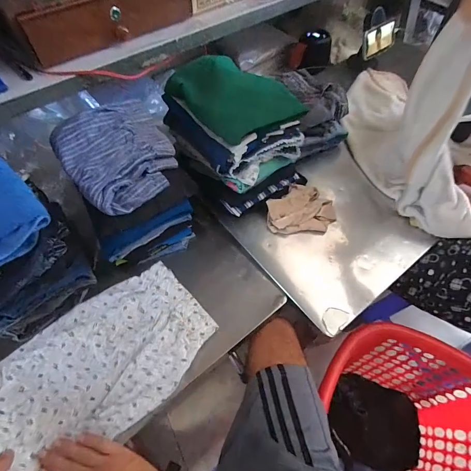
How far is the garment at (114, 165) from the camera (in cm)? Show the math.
Edge pixels: (84, 111), (150, 200)
Actual size parallel to the image plane: about 20.4 cm
Size in pixels = sqrt((150 - 84)^2 + (200 - 111)^2) = 111 px
Focal length: about 300 px
Depth = focal length * actual size / size in pixels = 300 * 20.4 / 111 = 55.1 cm
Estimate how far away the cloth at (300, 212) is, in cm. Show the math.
Edge pixels: (267, 209), (334, 209)
Actual size parallel to the image plane: about 15.3 cm
Size in pixels = 334 - 267 = 67 px
Depth = focal length * actual size / size in pixels = 300 * 15.3 / 67 = 68.5 cm
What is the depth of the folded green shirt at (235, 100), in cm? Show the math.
Edge pixels: (164, 88), (306, 111)
Actual size parallel to the image plane: about 28.2 cm
Size in pixels = sqrt((306 - 164)^2 + (111 - 88)^2) = 144 px
Depth = focal length * actual size / size in pixels = 300 * 28.2 / 144 = 58.8 cm
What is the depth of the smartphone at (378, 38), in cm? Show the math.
Edge pixels: (394, 20), (364, 60)
Actual size parallel to the image plane: about 15.6 cm
Size in pixels = sqrt((394 - 364)^2 + (60 - 20)^2) = 50 px
Depth = focal length * actual size / size in pixels = 300 * 15.6 / 50 = 93.6 cm
